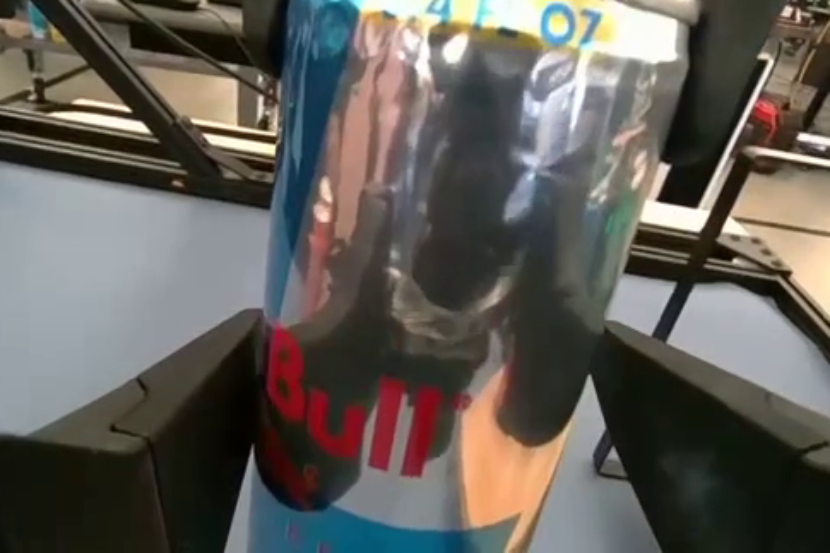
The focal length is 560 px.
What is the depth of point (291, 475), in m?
0.083
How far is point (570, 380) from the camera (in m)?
0.078
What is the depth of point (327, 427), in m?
0.078
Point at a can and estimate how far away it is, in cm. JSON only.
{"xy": [485, 64], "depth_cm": 6.0}
